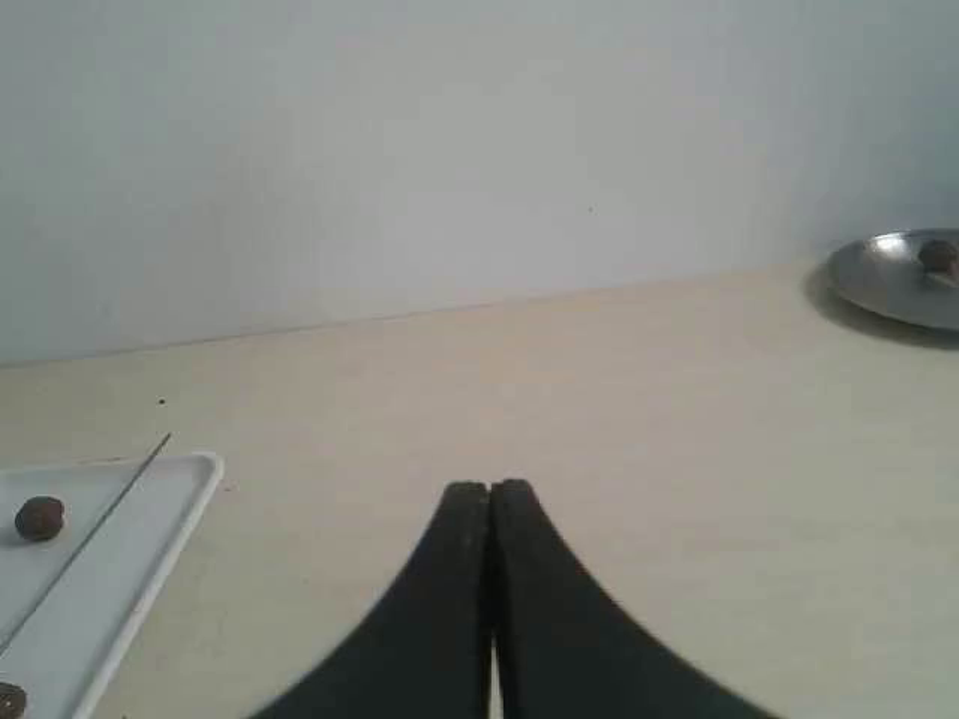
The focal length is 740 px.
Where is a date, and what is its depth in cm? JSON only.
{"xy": [38, 517], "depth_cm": 44.9}
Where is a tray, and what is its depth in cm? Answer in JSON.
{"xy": [137, 563], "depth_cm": 42.6}
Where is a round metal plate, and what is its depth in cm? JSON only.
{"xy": [899, 277], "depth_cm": 60.7}
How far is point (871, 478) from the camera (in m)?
0.409
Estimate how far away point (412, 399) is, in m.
0.554
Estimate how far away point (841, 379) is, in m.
0.498
